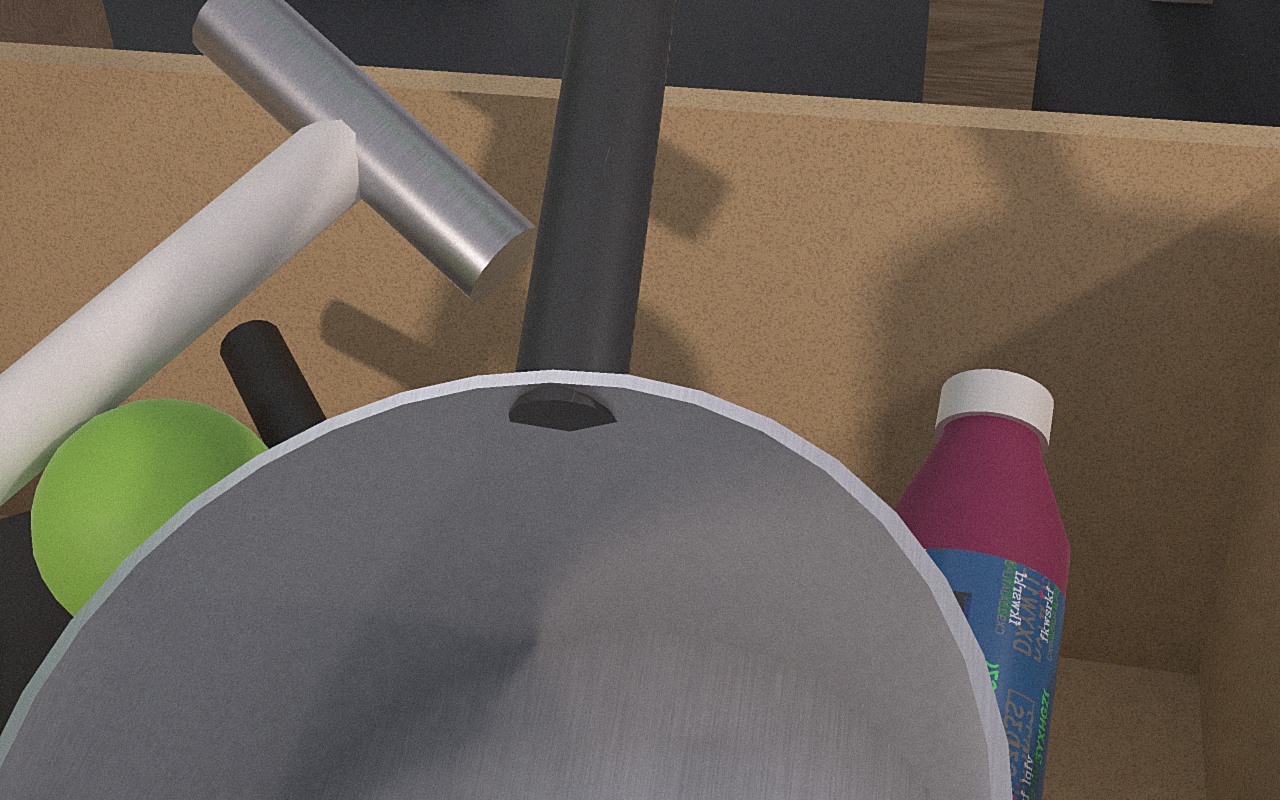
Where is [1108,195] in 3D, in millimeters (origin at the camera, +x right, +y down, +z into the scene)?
(143, -63, 487)

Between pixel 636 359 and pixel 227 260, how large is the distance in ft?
0.603

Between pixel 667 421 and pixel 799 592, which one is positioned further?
pixel 799 592

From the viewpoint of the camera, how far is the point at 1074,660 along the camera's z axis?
0.600 meters

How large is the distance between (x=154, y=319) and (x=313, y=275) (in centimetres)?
16.9

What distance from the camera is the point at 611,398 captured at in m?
0.294

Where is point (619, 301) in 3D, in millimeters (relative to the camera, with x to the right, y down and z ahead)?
(-4, -19, 306)

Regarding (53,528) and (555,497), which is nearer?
(555,497)

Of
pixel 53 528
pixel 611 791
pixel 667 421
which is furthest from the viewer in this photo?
pixel 53 528

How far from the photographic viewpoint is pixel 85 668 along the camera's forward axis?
28.6 centimetres

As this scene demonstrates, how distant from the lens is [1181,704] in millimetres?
580

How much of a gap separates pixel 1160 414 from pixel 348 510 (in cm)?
31.5

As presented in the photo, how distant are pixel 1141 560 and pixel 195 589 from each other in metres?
0.373

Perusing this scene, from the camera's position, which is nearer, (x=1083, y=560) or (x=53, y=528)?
(x=53, y=528)

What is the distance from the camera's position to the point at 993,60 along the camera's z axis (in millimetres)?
2103

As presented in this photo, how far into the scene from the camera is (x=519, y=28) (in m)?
2.751

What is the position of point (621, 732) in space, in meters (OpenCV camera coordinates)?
(-0.004, 0.073, 0.350)

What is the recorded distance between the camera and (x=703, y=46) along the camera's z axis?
2.663 metres

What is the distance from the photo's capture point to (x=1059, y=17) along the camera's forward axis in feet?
8.878

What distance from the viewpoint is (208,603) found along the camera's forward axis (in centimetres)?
30.7

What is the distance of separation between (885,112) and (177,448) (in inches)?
9.45

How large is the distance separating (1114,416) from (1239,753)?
0.115m

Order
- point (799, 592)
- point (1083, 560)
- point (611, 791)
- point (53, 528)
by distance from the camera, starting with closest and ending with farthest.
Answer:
point (799, 592), point (611, 791), point (53, 528), point (1083, 560)
